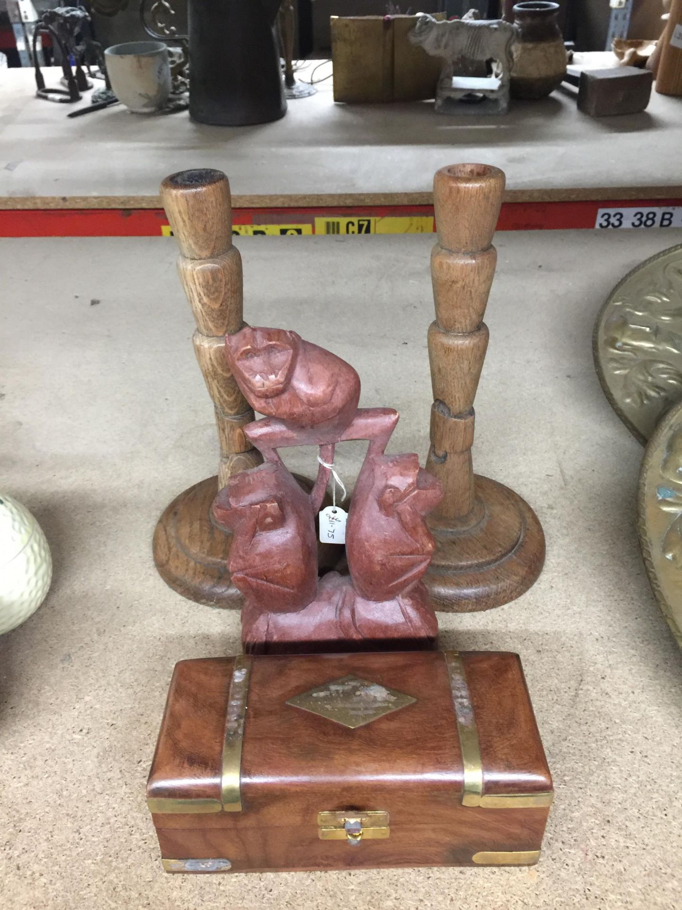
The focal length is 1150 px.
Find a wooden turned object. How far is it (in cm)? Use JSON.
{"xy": [457, 354], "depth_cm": 71.3}
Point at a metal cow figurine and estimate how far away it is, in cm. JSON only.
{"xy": [468, 49], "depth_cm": 119.2}
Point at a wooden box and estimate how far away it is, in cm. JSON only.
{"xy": [349, 762], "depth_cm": 61.7}
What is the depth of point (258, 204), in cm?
102.2
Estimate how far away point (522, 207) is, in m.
1.064
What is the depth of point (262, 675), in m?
0.659
